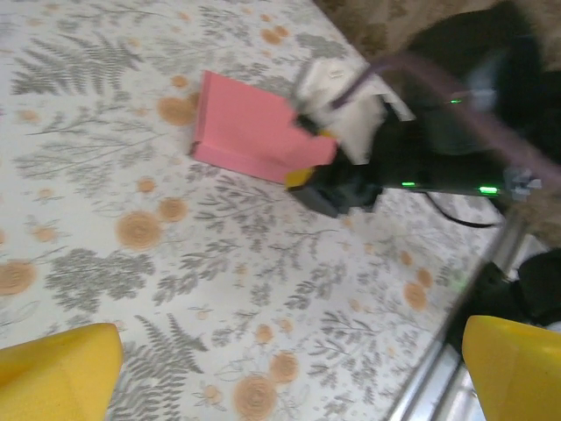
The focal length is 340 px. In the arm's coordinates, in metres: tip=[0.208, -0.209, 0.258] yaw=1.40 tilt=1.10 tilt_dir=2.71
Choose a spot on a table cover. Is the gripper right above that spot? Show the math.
Table cover: at (256, 307)
Spot straight below the gripper: (157, 404)
Gap right in the image: about 0.082 m
Gap up in the image: about 0.091 m
Image right, in the arm's axes = (cos(yaw), sin(yaw)) = (cos(1.40), sin(1.40)) = (0.170, 0.985)
Image up, in the arm's axes = (-sin(yaw), cos(yaw)) = (-0.985, 0.170)
Move = gap right * image right + gap up * image up = 0.082 * (0.170, 0.985) + 0.091 * (-0.985, 0.170) = (-0.076, 0.096) m
Goal = tip + move = (0.208, -0.209) + (-0.076, 0.096) = (0.132, -0.113) m
Length of the move = sqrt((-0.076)^2 + 0.096^2) = 0.122 m
Lined up (within 0.02 m)? 0.122 >= 0.02, so no
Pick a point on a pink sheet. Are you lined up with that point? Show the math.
Pink sheet: at (246, 135)
Spot straight below the gripper: (157, 404)
Gap right in the image: about 0.047 m
Gap up in the image: about 0.292 m
Image right, in the arm's axes = (cos(yaw), sin(yaw)) = (cos(1.40), sin(1.40)) = (0.170, 0.985)
Image up, in the arm's axes = (-sin(yaw), cos(yaw)) = (-0.985, 0.170)
Move = gap right * image right + gap up * image up = 0.047 * (0.170, 0.985) + 0.292 * (-0.985, 0.170) = (-0.280, 0.096) m
Goal = tip + move = (0.208, -0.209) + (-0.280, 0.096) = (-0.072, -0.113) m
Length of the move = sqrt((-0.280)^2 + 0.096^2) = 0.296 m
Lined up (within 0.02 m)? 0.296 >= 0.02, so no
